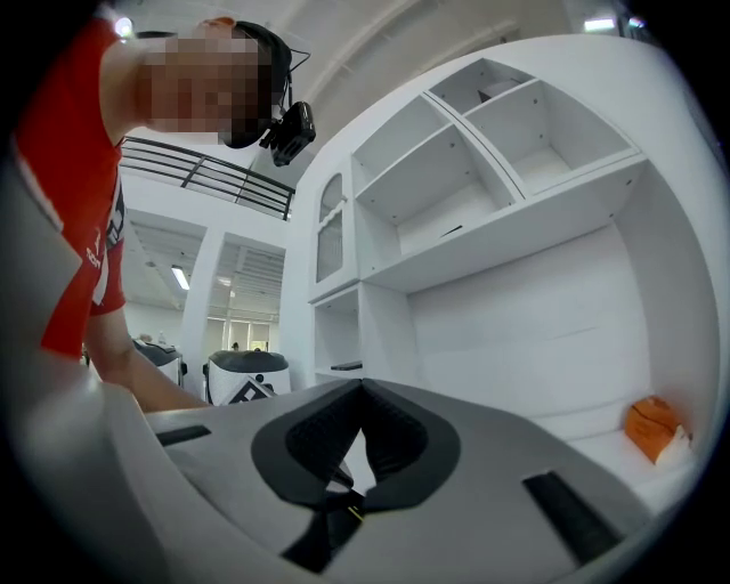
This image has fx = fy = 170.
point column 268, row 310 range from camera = 14.7 feet
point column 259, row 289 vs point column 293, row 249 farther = point column 259, row 289
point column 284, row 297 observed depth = 5.4 feet
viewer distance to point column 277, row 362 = 3.1 feet
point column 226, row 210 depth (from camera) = 4.9 feet
